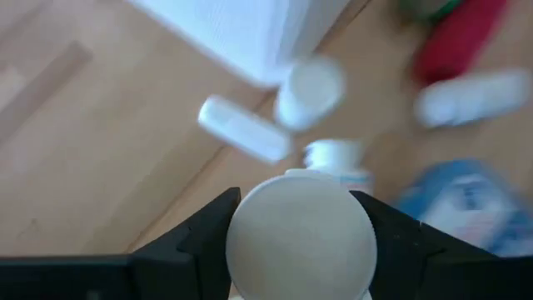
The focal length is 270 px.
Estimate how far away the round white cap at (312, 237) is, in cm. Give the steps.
Actual size ≈ 4.4 cm
Edge pixels: (227, 237), (375, 237)
Size in the image = 375 − 227 = 148 px
Depth = focal length × actual size / size in the image = 270 × 4.4 / 148 = 8.0 cm
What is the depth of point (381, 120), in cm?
24.9
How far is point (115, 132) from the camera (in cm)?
23.4
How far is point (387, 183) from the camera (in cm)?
24.2
